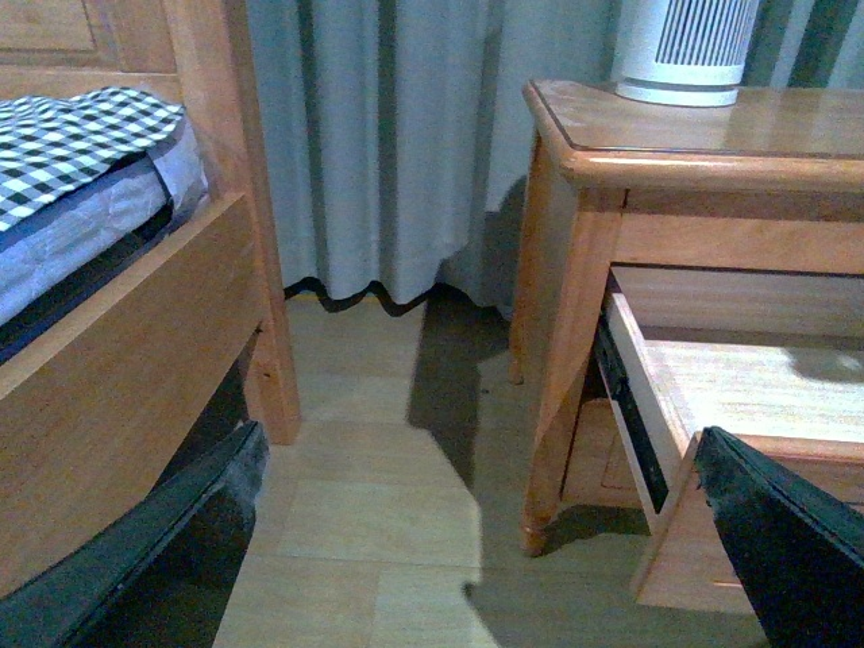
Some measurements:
How far ahead, along the approach direction, is the drawer @ column 729, row 392 from the gripper fingers? Report lengths in cm. Tell me briefly. About 24.5 centimetres along the axis.
Tell me the sideways distance I'd have to cover to line up with the drawer @ column 729, row 392. Report lengths in cm. Tell me briefly. Probably 21.3 centimetres to the right.
Tool tip moves 20 centimetres along its heading. Still short of the nightstand @ column 581, row 270 afterwards? Yep
